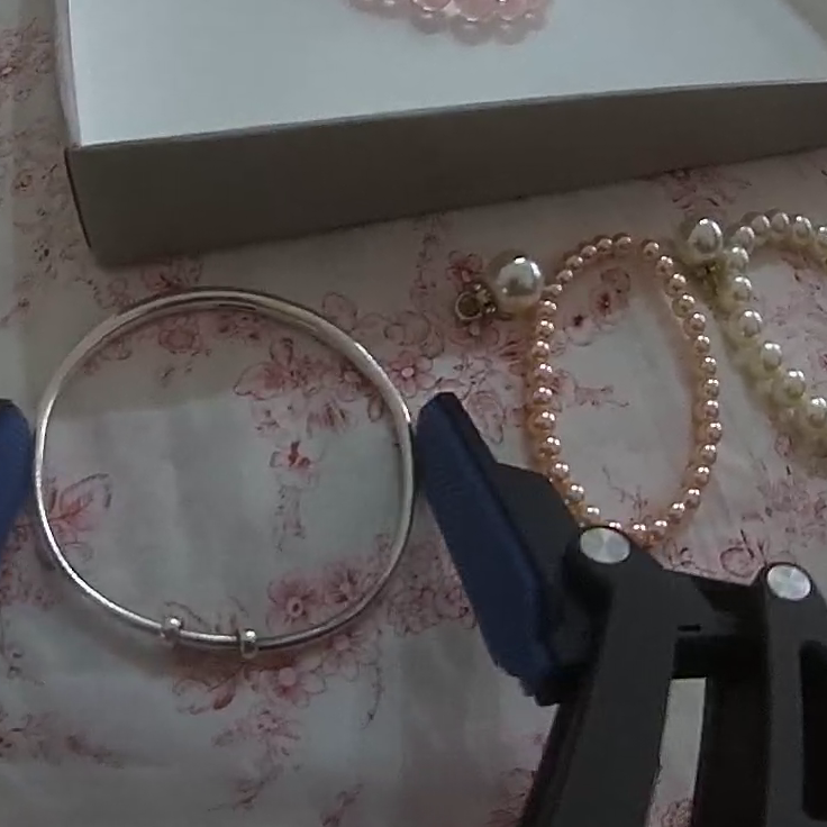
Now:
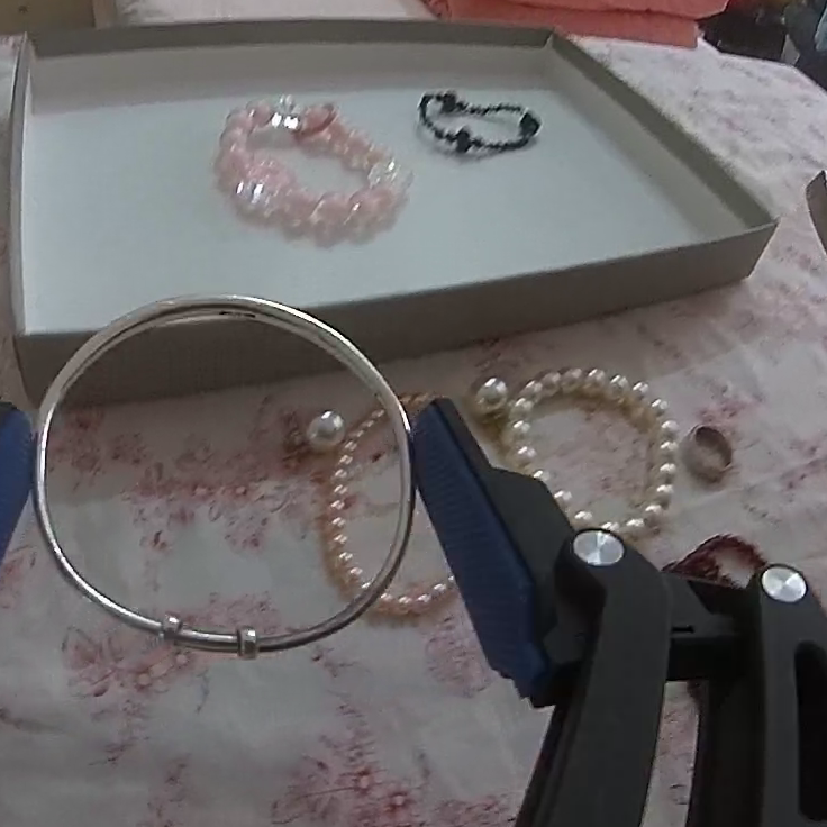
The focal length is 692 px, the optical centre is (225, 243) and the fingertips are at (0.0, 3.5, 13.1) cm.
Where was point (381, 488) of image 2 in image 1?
[591, 364]
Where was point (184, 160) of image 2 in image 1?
out of view
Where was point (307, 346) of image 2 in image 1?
[473, 166]
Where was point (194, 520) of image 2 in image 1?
[347, 422]
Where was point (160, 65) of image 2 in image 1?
out of view
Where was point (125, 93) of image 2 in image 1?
out of view
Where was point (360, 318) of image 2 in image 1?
[532, 125]
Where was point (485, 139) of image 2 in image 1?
out of view
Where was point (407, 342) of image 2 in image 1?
[591, 164]
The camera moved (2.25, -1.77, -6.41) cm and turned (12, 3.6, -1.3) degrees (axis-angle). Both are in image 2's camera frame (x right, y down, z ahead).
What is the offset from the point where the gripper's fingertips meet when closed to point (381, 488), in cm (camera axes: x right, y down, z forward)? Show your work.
In image 1: (591, 364)
Lens distortion: too large to triangulate
Depth by eye ~ 19.0 cm
Right of the camera ~ 4.6 cm
Down from the camera ~ 7.2 cm
Offset = (right, down, depth) - fingertips = (4.6, 7.2, 19.0) - (0.0, 3.5, 13.1) = (4.6, 3.7, 5.9) cm
Between the fingers? no
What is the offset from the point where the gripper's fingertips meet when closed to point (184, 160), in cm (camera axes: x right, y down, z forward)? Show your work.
In image 1: out of view, so can't triangulate
Depth by eye ~ 30.9 cm
Right of the camera = (x - centre x) * depth / focal length = (184 - 225) * 30.9 / 692 = -1.8 cm
Down from the camera = (y - centre y) * depth / focal length = (160 - 243) * 30.9 / 692 = -3.7 cm
Offset = (right, down, depth) - fingertips = (-1.8, -3.7, 30.9) - (0.0, 3.5, 13.1) = (-1.8, -7.2, 17.8) cm
Between the fingers? no
